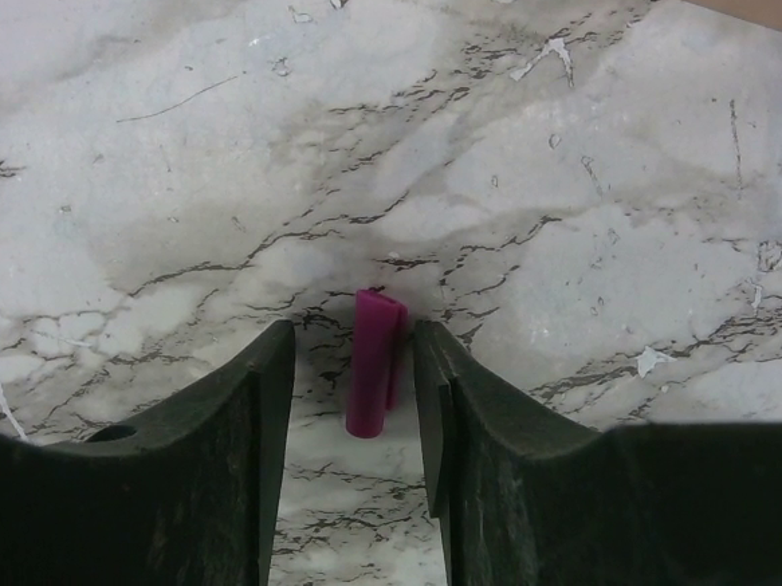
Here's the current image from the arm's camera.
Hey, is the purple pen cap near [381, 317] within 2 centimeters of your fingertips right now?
Yes.
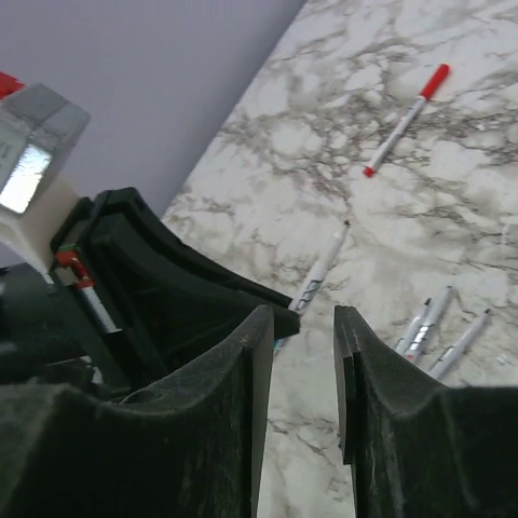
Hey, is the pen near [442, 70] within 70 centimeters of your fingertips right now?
Yes.
